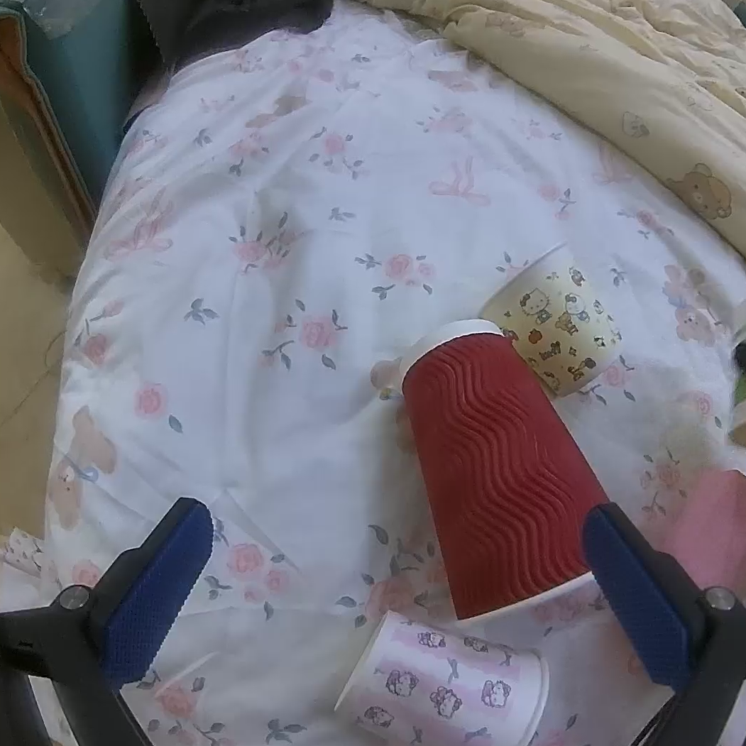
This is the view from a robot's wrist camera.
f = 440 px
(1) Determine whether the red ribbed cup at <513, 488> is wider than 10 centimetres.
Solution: no
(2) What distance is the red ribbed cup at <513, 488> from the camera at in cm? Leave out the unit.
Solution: 15.8
